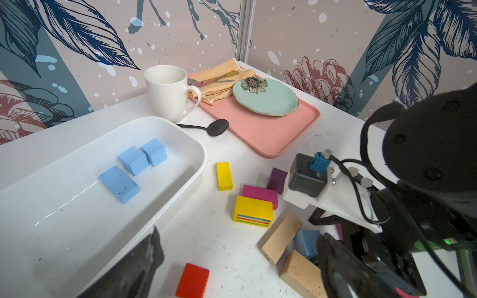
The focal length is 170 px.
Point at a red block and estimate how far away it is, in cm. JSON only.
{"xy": [192, 281], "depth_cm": 18.7}
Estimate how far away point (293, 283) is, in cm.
20.8
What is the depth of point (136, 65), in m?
0.45
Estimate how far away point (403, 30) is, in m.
0.43
